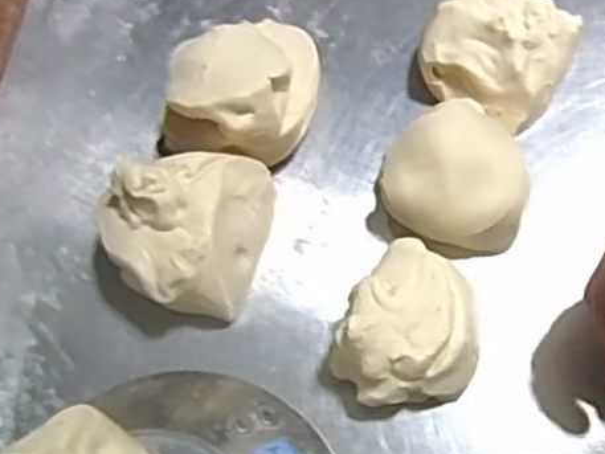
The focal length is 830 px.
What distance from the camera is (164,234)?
1.568 ft

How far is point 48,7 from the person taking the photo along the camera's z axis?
616 mm

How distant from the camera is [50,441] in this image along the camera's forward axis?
0.401 meters

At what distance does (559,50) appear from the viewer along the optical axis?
20.64 inches

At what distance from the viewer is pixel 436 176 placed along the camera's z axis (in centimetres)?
48.7

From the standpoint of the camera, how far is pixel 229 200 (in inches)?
19.70

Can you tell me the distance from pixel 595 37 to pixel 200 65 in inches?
10.42

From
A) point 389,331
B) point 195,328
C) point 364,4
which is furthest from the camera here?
point 364,4

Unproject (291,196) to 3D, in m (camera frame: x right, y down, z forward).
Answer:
(-0.005, -0.018, 0.536)

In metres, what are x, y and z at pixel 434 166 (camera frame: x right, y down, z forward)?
(0.078, -0.036, 0.488)

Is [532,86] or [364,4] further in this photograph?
[364,4]

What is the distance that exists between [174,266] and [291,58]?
0.148m

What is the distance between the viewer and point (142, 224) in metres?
0.481

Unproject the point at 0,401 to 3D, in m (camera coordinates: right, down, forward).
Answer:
(-0.177, 0.105, 0.514)

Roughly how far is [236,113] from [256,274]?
0.098 metres

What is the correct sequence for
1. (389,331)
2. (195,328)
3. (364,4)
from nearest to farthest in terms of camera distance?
(389,331) → (195,328) → (364,4)

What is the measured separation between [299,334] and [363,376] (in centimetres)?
6.8

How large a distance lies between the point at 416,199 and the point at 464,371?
0.106m

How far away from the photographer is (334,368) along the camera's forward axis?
0.476 metres

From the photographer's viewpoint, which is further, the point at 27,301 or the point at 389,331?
the point at 27,301

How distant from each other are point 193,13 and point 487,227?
0.838 feet

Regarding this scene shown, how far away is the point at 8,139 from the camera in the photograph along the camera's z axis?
58.1cm

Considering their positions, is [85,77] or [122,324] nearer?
[122,324]
